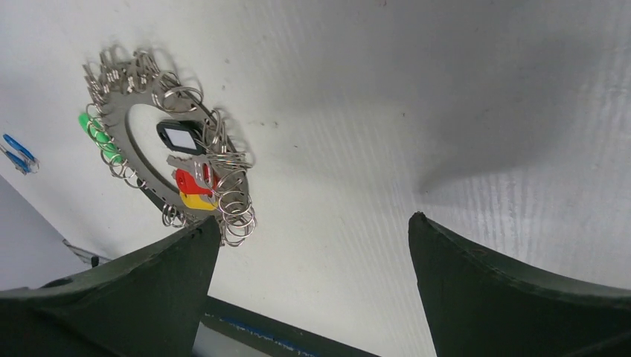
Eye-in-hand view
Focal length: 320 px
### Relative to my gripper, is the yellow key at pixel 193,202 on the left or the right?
Left for the yellow key at pixel 193,202.

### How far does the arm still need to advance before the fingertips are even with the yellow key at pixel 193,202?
Still 66 mm.

